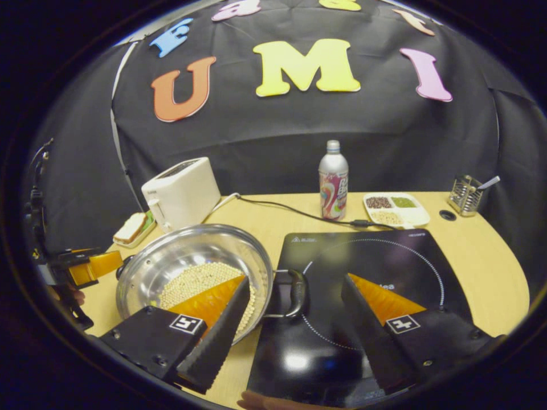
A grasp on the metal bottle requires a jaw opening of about 6.4cm.
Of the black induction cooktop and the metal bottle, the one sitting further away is the metal bottle.
